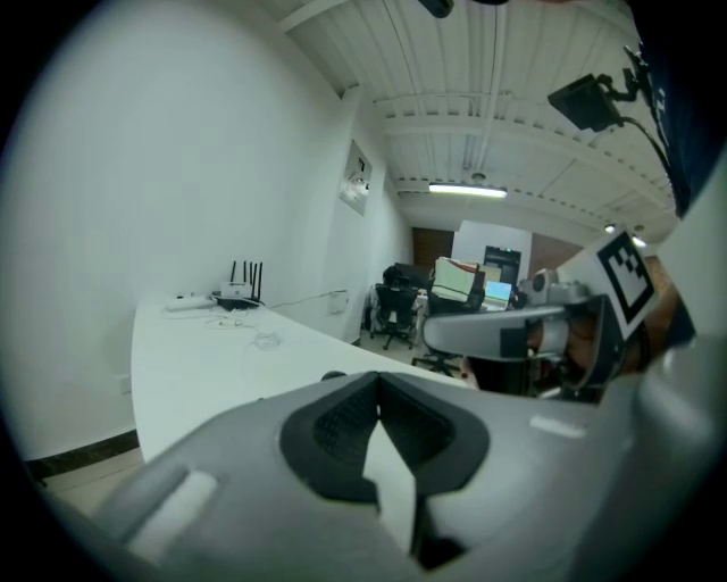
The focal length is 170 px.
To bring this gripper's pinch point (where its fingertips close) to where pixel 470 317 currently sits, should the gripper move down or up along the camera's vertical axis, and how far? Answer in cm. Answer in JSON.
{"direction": "up", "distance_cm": 3.4}

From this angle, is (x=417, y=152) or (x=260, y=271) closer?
(x=260, y=271)

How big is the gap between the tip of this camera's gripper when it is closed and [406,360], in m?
2.023

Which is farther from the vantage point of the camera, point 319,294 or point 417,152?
point 417,152

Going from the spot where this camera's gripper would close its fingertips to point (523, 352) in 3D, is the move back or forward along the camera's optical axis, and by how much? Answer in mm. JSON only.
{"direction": "back", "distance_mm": 29}

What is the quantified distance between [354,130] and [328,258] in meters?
1.192

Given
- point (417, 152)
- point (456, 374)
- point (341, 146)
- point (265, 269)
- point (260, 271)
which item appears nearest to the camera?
point (260, 271)

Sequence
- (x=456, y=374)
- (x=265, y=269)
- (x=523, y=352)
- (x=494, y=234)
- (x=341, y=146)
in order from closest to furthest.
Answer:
(x=523, y=352)
(x=265, y=269)
(x=341, y=146)
(x=456, y=374)
(x=494, y=234)

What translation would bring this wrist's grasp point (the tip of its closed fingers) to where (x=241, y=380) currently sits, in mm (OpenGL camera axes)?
(-293, -148, -188)

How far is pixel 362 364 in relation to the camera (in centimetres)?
48.4

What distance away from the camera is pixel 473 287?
1.255 m

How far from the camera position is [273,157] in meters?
0.845

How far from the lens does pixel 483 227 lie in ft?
13.109

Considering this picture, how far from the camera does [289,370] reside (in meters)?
0.385

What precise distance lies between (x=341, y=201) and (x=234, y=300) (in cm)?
106.8

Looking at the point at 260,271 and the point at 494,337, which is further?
the point at 260,271

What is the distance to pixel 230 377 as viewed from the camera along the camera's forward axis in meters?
0.292

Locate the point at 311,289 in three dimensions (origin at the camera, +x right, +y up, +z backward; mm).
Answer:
(-463, -3, -1297)

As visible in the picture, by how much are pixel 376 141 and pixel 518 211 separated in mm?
3044

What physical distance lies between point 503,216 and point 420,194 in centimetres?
178.5

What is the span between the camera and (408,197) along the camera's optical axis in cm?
342.1

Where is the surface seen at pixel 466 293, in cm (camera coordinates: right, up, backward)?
(73.3, -3.9, -122.2)

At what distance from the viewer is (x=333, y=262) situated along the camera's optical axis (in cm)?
138.8

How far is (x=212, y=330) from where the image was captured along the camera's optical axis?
1.478 feet

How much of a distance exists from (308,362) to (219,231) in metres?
0.842

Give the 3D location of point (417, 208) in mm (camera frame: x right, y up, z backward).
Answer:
(996, 1730, -3427)

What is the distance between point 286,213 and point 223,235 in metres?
0.474
